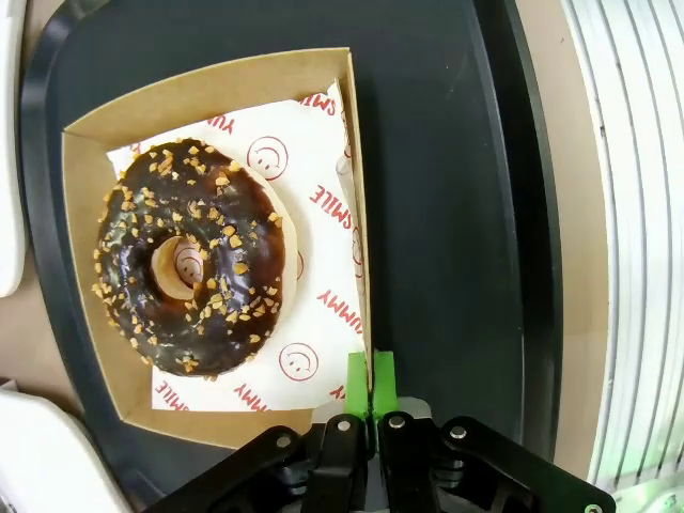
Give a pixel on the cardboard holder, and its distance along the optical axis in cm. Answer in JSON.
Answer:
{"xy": [96, 128], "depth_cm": 13.9}

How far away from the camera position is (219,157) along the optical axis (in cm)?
12.6

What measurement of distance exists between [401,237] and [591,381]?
0.108 m

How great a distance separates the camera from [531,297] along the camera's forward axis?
143 mm

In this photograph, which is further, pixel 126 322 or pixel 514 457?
pixel 126 322

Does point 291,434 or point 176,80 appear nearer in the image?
point 291,434

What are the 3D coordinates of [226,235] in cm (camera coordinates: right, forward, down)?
(-3.8, 12.3, -0.9)

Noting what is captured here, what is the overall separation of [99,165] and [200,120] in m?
0.056

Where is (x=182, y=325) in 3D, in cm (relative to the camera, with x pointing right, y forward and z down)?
(-5.9, 13.3, 2.3)

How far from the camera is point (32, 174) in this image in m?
0.177

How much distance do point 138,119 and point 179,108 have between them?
0.065ft

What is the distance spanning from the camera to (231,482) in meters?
0.083

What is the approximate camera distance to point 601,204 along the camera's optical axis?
130 millimetres

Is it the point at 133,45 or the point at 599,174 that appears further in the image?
the point at 133,45

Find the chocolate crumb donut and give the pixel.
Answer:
(193, 257)

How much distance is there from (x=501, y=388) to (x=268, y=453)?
4.28 inches

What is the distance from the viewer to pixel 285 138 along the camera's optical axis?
144mm

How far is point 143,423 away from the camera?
6.35 inches

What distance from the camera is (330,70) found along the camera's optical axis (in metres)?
0.123
